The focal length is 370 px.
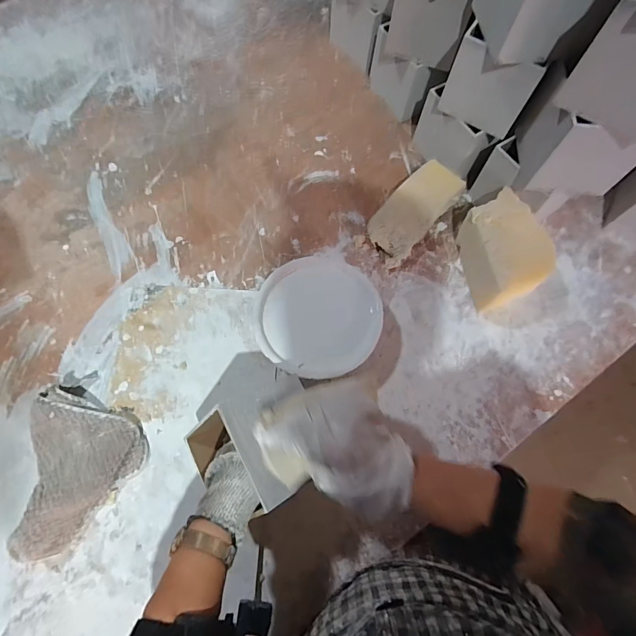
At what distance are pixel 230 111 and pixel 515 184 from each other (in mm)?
510

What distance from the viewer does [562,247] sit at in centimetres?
61.3

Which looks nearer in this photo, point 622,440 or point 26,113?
point 26,113

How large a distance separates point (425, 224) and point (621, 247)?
0.325 metres

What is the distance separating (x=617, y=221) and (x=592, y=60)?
1.033 feet

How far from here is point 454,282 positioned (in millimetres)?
590

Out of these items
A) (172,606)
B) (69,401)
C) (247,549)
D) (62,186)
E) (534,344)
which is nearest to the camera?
(172,606)

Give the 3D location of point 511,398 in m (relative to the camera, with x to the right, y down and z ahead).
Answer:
(0.274, 0.114, 0.525)

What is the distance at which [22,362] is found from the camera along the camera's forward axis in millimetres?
531

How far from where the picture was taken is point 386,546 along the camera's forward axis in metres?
0.464

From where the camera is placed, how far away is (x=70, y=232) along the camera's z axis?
0.602 metres

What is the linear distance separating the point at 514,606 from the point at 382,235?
480 millimetres

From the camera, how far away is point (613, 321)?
0.565m

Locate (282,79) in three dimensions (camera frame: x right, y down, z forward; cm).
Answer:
(-6.9, -46.6, 72.5)

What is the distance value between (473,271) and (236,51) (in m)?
0.636

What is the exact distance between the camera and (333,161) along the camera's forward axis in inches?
26.13

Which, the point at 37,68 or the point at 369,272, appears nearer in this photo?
the point at 369,272

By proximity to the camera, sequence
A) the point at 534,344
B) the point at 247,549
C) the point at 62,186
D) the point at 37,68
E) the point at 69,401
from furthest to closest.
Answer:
the point at 37,68
the point at 62,186
the point at 534,344
the point at 69,401
the point at 247,549

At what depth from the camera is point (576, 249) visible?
606 millimetres

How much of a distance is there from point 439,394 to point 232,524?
32.7 centimetres

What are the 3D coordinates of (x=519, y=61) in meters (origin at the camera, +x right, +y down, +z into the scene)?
(0.250, -0.319, 0.460)

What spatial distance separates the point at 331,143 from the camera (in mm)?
676
